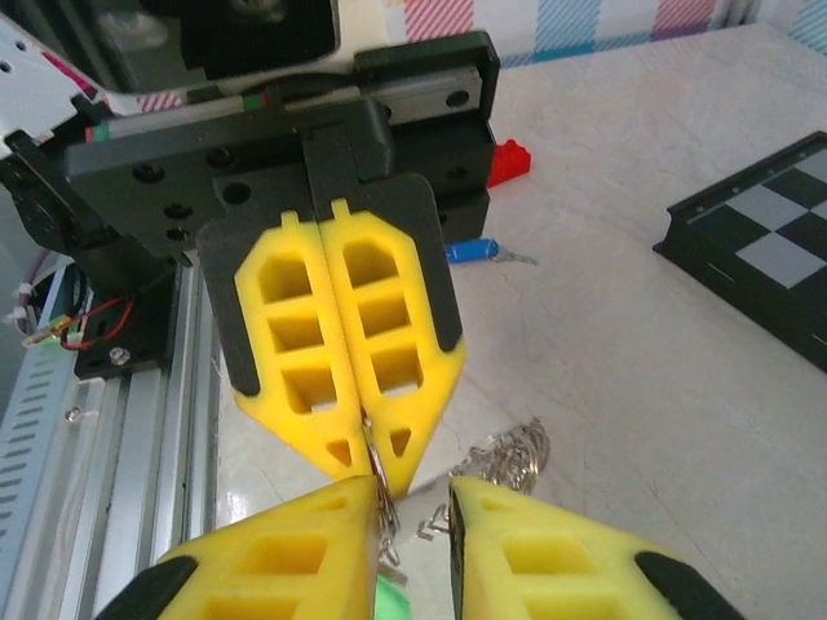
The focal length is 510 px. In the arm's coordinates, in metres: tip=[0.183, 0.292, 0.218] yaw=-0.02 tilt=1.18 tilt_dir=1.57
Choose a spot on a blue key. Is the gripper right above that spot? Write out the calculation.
Blue key: at (472, 252)
Where the gripper would land: below the picture
Offset right in the picture ~ 0.041 m
Offset up in the picture ~ 0.281 m
Picture right, in the arm's axes = (cos(yaw), sin(yaw)) = (cos(-0.02), sin(-0.02)) = (1.000, -0.020)
Picture up, in the arm's axes = (-sin(yaw), cos(yaw)) = (0.020, 1.000)
Move = offset right * picture right + offset up * picture up = 0.041 * (1.000, -0.020) + 0.281 * (0.020, 1.000) = (0.047, 0.280) m
Goal = tip + move = (0.183, 0.292) + (0.047, 0.280) = (0.230, 0.572) m
Distance to move = sqrt(0.047**2 + 0.280**2) = 0.284 m
Lined up (within 0.02 m)? 0.284 >= 0.02, so no
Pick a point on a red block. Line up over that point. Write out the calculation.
Red block: at (511, 160)
Where the gripper would land: below the picture
Offset right in the picture ~ 0.087 m
Offset up in the picture ~ 0.392 m
Picture right, in the arm's axes = (cos(yaw), sin(yaw)) = (cos(-0.02), sin(-0.02)) = (1.000, -0.020)
Picture up, in the arm's axes = (-sin(yaw), cos(yaw)) = (0.020, 1.000)
Move = offset right * picture right + offset up * picture up = 0.087 * (1.000, -0.020) + 0.392 * (0.020, 1.000) = (0.095, 0.390) m
Goal = tip + move = (0.183, 0.292) + (0.095, 0.390) = (0.278, 0.682) m
Distance to move = sqrt(0.095**2 + 0.390**2) = 0.401 m
Already lined up (within 0.02 m)? 0.401 >= 0.02, so no
